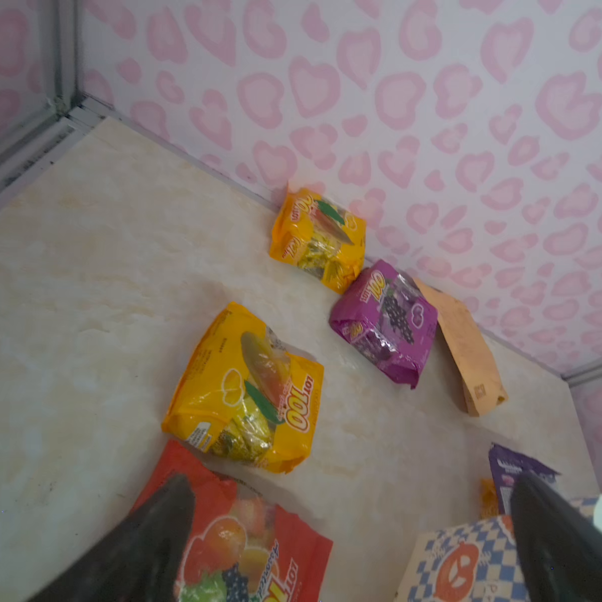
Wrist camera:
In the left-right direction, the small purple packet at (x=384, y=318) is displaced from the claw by 2.3 inches right.
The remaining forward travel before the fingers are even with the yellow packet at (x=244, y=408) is 7.5 inches.
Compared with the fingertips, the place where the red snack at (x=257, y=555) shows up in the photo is lower.
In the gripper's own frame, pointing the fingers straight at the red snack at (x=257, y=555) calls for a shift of 3.1 inches left and 9.0 inches down.
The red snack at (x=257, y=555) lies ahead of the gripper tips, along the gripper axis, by 4.3 inches.
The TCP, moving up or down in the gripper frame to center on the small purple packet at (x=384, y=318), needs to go 6.5 inches down.
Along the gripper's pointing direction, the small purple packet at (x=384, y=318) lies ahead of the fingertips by 15.1 inches.
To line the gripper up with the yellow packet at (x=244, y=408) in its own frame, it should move 4.0 inches left and 5.8 inches down.
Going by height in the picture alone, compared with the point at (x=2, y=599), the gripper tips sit higher.
